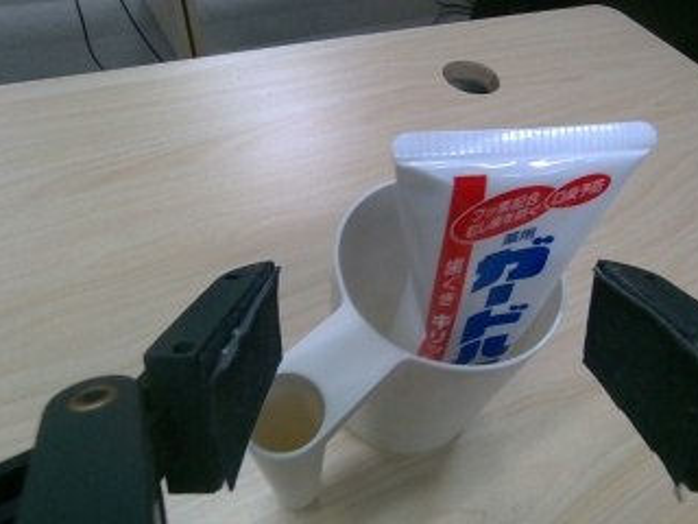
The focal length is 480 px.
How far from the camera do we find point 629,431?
0.217m

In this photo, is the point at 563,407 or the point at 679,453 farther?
the point at 563,407

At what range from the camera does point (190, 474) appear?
0.239 feet

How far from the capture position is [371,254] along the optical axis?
17.5 cm

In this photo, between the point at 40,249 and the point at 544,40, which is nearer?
the point at 40,249

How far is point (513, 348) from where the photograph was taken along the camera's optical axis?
0.151 meters

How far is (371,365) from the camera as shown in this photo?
0.125 meters

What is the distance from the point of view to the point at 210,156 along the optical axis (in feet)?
1.017

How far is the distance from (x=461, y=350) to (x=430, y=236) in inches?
1.82

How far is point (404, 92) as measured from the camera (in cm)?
36.8

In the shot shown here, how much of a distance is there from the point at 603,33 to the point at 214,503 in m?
0.523

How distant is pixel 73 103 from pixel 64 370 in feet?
0.645

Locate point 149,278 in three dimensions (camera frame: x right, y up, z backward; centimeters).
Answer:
(-10.2, -0.8, -25.3)

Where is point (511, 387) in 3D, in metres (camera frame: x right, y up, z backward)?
(0.080, -0.062, -0.227)

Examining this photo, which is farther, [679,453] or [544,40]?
[544,40]

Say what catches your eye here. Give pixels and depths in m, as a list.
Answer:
- white plastic cup (439, 372): 0.129 m
- white toothpaste tube (509, 243): 0.111 m

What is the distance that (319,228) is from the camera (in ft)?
0.920

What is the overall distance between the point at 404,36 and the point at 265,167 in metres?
0.208
